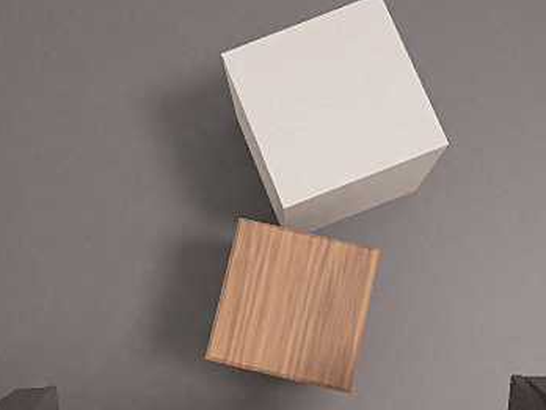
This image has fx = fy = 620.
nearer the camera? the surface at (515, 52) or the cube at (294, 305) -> the cube at (294, 305)
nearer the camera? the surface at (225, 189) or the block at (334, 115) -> the block at (334, 115)
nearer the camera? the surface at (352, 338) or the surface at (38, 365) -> the surface at (352, 338)
